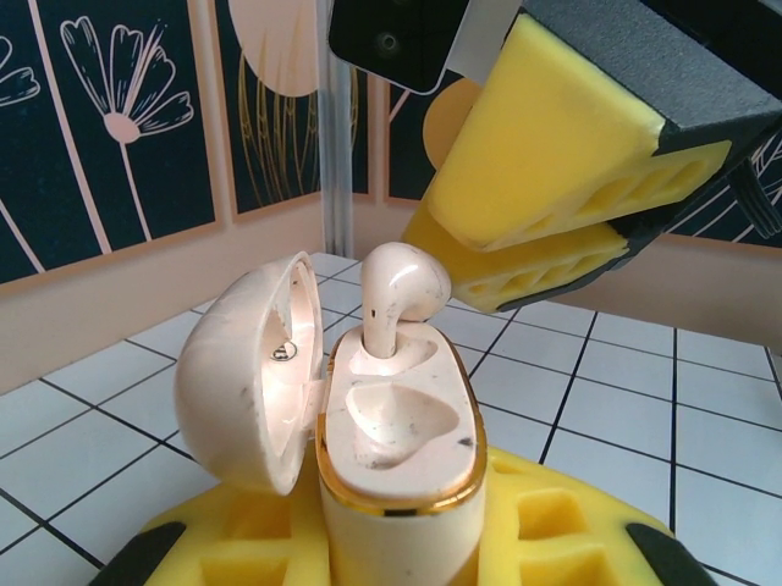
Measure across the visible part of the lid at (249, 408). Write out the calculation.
True size ≈ 3.3 cm
Opposite edges: (249, 272), (249, 488)
Size in the image = 488 - 272 = 216 px
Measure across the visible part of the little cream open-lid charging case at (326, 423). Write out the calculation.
True size ≈ 4.0 cm
Opposite edges: (185, 439), (477, 408)
Size in the image = √((477 - 185)² + (439 - 408)²) = 294 px
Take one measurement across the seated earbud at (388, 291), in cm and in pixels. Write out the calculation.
True size ≈ 1.4 cm
Opposite edges: (363, 265), (416, 320)
Size in the image = √((416 - 363)² + (320 - 265)²) = 76 px
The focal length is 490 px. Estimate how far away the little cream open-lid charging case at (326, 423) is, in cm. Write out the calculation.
Distance from the camera = focal length · true size / size in the image = 490 · 4.0 / 294 = 6.7 cm
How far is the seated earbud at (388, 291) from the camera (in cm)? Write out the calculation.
Distance from the camera = focal length · true size / size in the image = 490 · 1.4 / 76 = 9.0 cm
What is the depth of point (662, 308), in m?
0.706
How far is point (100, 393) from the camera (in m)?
0.493
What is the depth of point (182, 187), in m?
0.626
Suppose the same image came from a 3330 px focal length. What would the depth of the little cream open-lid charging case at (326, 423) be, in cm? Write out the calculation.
Distance from the camera = focal length · true size / size in the image = 3330 · 4.0 / 294 = 45.3 cm
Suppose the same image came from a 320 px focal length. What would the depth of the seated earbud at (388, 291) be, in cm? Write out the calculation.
Distance from the camera = focal length · true size / size in the image = 320 · 1.4 / 76 = 5.9 cm
